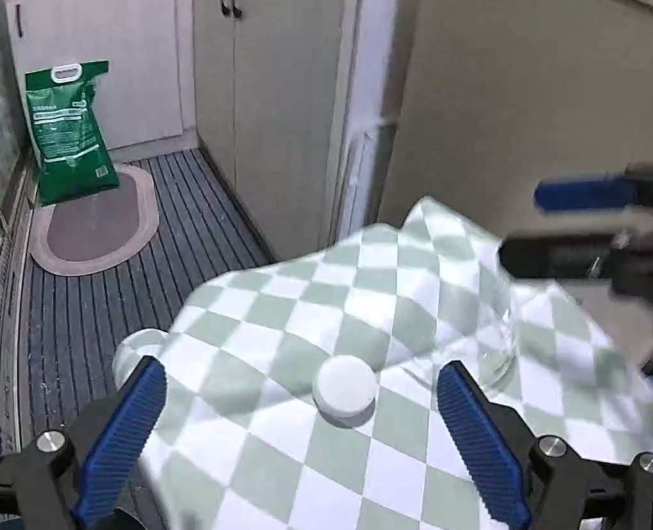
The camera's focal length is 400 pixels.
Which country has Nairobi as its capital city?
Nairobi is the capital of Kenya.
From the camera's point of view, is the white round cap at (344, 392) more than 36 centimeters away?
No.
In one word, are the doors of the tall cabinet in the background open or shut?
Shut
Of point (314, 280) and point (188, 75), which lies nearer to the camera?
point (314, 280)
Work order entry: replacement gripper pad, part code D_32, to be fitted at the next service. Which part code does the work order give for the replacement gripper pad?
The part code is D_32.
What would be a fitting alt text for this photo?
Robot grippers reach over a checked tablecloth with a round white object on it.
Which is nearest the camera out of point (50, 449) and point (389, 465)?
point (50, 449)
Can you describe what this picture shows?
Black gripper jaws with blue pads hover over a green-and-white checked cloth holding a white round object, with a green bag and an oval mat on the dark striped floor behind.
